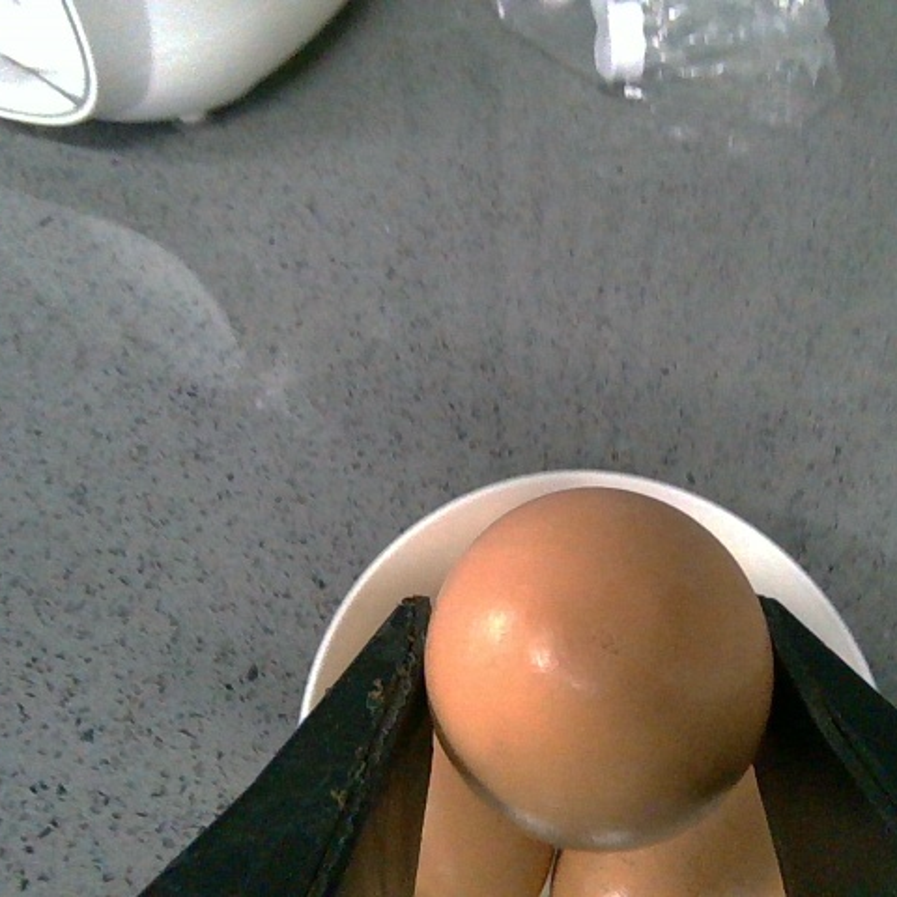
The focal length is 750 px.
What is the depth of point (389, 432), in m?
0.246
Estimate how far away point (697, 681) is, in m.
0.075
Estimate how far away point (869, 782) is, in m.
0.068
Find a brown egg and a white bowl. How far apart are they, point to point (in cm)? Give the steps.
Brown egg: at (598, 653), depth ≈ 7.5 cm
White bowl: at (354, 621), depth ≈ 16.3 cm
Offset across the image ≈ 4.6 cm
Depth offset = 16.3 - 7.5 = 8.8 cm
Straight-line distance = sqrt(offset across the image^2 + depth offset^2) = sqrt(4.6^2 + 8.8^2) = 9.9 cm
